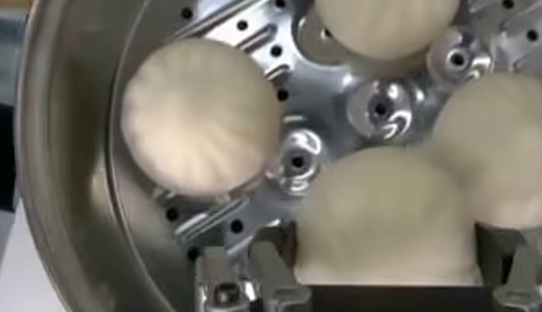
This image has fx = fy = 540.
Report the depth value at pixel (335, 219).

Maybe 23.0 centimeters.

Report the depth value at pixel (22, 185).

Maybe 22.6 centimeters.

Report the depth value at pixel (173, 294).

Maybe 27.7 centimeters.

